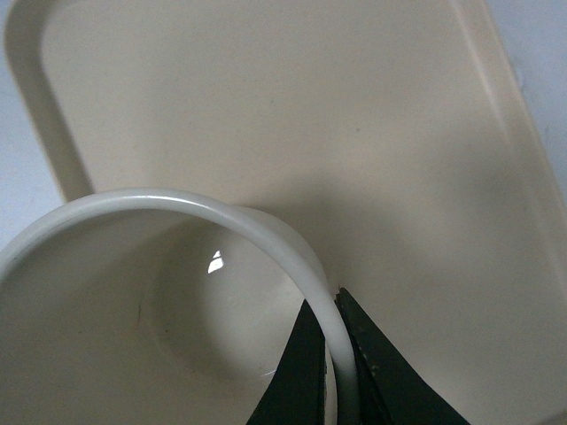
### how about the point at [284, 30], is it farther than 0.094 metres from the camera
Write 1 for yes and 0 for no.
1

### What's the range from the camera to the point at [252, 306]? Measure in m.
0.165 metres.

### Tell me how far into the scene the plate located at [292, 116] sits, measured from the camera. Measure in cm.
17.8 centimetres.

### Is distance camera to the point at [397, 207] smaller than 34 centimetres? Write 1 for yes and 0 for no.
1

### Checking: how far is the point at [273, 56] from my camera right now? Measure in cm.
17.9 centimetres.

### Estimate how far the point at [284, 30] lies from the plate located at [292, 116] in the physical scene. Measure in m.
0.045 metres.

